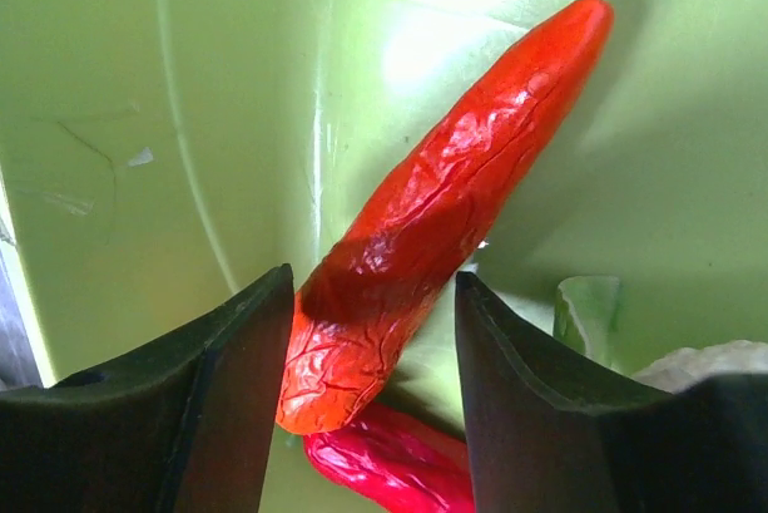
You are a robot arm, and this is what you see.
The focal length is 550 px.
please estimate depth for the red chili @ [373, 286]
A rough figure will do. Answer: approx. 0.13 metres
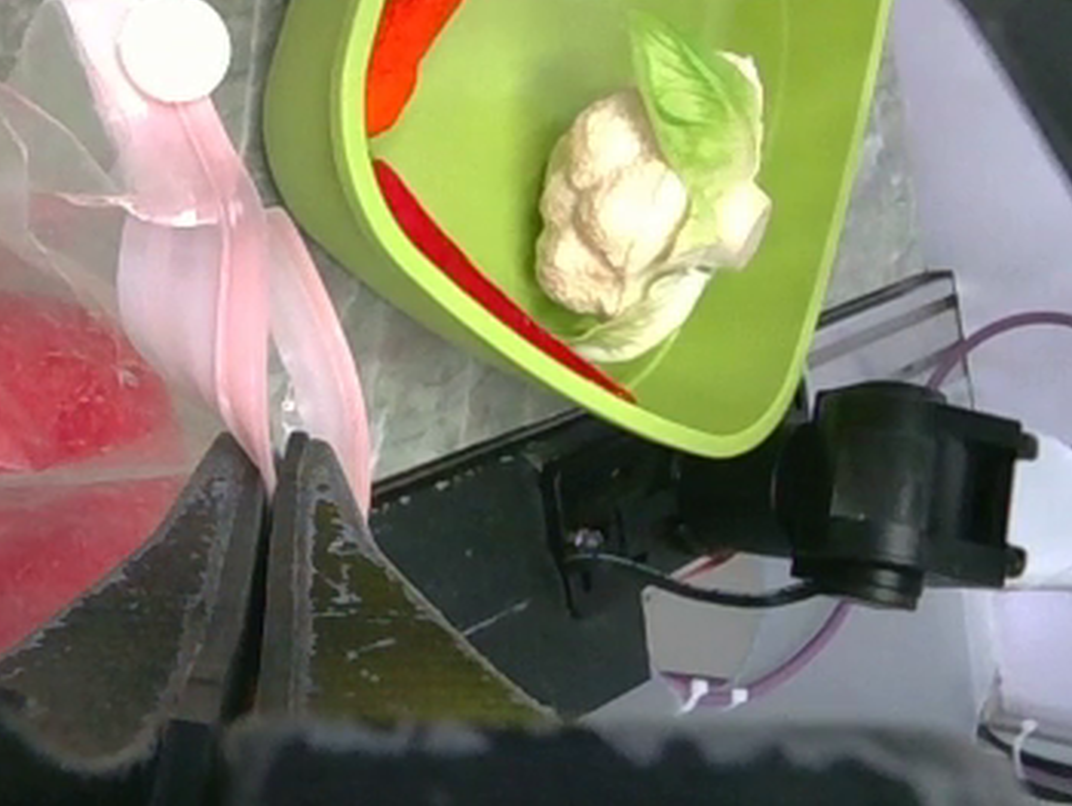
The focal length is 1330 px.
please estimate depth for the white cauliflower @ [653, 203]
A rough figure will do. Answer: approx. 0.50 metres
